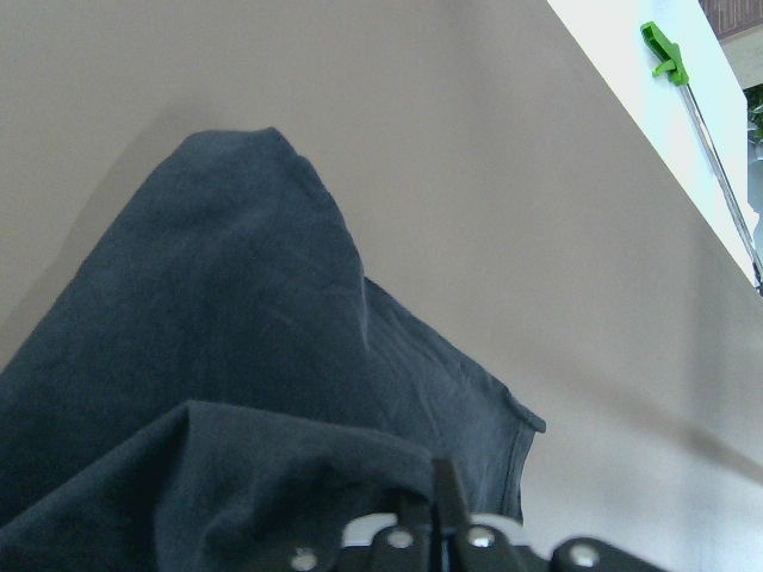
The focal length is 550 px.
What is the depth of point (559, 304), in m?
0.465
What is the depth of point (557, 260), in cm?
47.3
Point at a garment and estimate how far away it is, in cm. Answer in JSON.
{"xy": [221, 350], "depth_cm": 24.8}
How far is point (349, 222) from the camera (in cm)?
32.2
